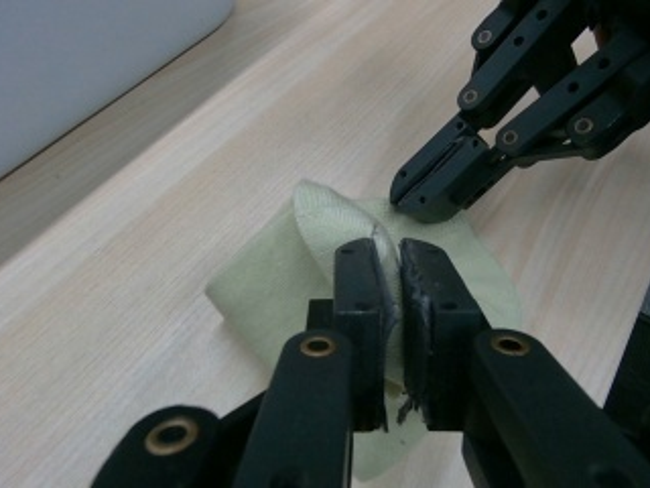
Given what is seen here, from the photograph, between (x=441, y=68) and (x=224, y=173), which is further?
(x=441, y=68)

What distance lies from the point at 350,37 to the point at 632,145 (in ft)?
0.54

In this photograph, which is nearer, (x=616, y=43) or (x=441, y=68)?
(x=616, y=43)

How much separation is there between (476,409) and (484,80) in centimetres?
12.3

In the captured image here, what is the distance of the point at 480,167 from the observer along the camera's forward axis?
0.504ft

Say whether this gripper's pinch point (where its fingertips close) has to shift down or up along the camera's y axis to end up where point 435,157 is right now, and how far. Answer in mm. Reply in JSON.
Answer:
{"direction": "up", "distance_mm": 39}

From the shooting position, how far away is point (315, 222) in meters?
0.11

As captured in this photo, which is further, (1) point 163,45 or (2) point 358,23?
(2) point 358,23

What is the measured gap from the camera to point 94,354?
0.519 feet

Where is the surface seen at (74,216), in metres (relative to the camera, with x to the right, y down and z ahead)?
(-0.101, -0.011, 0.183)

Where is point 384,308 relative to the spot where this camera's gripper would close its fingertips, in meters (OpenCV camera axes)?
(-0.004, 0.006, -0.021)

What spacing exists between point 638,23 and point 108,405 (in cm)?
20.6

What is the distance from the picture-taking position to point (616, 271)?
189 mm

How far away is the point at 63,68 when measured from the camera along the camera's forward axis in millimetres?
174

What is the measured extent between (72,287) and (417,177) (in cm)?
13.5

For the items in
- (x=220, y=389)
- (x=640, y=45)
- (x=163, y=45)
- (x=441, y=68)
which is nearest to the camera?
(x=640, y=45)

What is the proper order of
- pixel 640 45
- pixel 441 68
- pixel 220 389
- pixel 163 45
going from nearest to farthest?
pixel 640 45
pixel 220 389
pixel 163 45
pixel 441 68

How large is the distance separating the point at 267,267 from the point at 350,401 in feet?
0.23

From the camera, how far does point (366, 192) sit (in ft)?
0.65

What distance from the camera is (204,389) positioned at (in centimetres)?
15.5

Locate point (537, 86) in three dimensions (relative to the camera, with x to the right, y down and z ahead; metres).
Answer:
(0.080, -0.059, 0.160)

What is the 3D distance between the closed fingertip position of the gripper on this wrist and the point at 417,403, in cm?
3.8

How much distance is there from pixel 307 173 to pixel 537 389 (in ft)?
0.51

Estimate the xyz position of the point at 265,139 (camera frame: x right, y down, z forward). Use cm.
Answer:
(-2.8, -4.9, 20.9)

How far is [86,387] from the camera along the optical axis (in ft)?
0.50

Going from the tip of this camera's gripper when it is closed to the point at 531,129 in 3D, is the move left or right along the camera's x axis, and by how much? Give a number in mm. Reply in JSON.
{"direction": "right", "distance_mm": 51}

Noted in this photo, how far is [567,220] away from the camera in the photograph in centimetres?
20.0
